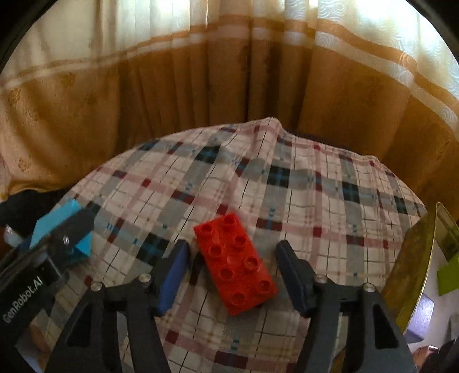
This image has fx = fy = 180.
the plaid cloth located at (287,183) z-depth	161 millimetres.
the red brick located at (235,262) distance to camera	100 millimetres.
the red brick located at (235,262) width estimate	31 millimetres.
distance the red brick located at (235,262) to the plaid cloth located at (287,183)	94 millimetres.
